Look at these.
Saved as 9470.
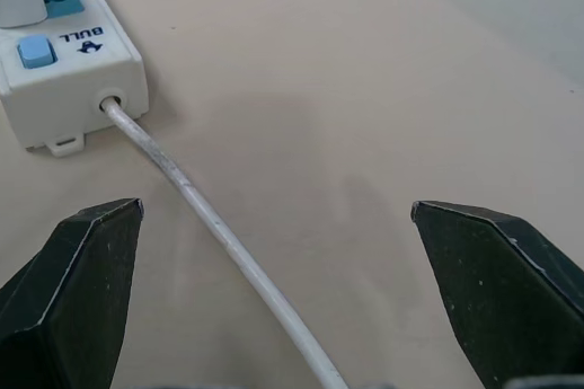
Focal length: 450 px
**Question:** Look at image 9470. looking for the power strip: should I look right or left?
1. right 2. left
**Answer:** 2

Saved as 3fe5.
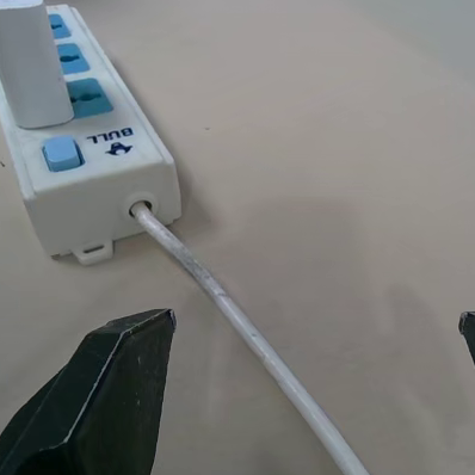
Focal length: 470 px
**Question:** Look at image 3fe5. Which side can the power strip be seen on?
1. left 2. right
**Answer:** 1

